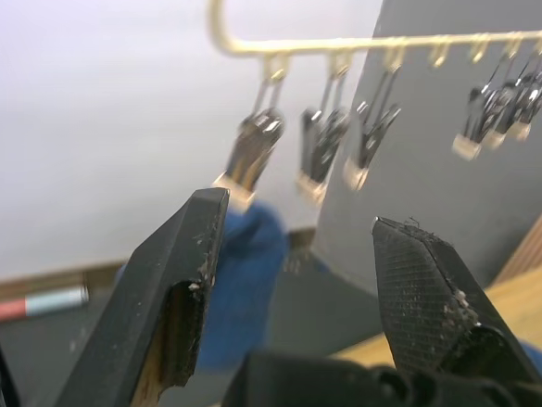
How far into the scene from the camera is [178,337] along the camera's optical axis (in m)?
0.070

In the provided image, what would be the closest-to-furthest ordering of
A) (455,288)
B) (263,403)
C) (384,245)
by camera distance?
(263,403) < (455,288) < (384,245)

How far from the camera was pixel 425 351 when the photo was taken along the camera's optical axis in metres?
0.072

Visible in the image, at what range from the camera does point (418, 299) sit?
77mm

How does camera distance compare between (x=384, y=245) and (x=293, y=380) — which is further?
(x=384, y=245)

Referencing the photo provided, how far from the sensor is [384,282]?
0.306 ft

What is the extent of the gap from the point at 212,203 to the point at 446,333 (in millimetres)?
56

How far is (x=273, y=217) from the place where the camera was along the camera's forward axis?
0.575 feet

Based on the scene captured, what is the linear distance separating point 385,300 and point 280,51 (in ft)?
0.409

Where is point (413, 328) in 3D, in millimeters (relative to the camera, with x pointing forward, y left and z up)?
(77, -31, -27)

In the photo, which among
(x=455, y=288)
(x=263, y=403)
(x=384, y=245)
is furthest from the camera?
(x=384, y=245)

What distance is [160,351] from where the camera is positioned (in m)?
0.066

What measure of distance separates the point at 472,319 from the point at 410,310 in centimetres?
1.6

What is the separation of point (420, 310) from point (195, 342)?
0.047m

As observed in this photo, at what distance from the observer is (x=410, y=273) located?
8.2 cm

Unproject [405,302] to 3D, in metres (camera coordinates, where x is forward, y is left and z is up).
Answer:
(0.082, -0.031, -0.023)

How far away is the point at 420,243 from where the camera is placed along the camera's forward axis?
0.083 meters

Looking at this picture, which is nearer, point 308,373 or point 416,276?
point 308,373

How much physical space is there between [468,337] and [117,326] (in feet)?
0.206

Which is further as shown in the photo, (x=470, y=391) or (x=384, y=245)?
(x=384, y=245)

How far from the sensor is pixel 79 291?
2.996ft

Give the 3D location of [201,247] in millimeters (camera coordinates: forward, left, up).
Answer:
(72, 14, -9)
